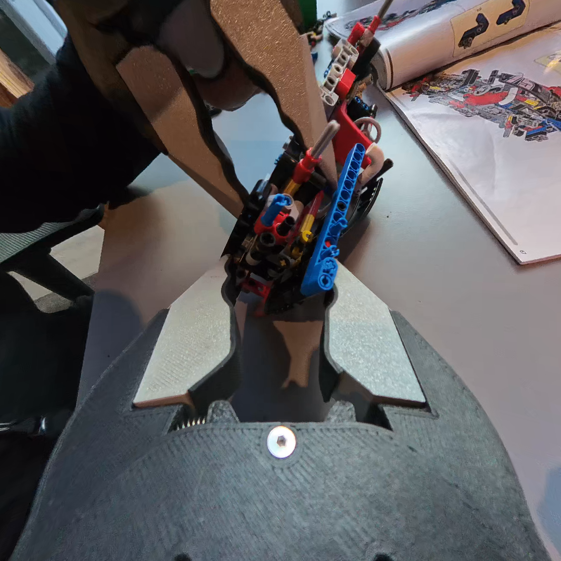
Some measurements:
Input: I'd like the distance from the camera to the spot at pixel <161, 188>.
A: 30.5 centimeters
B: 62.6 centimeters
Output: A
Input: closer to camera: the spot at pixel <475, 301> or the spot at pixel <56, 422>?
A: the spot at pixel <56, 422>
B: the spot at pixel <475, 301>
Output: B
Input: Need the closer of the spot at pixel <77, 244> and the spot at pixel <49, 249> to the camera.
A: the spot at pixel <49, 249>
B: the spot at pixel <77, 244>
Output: A
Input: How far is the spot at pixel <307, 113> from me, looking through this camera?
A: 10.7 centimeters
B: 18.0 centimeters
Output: A
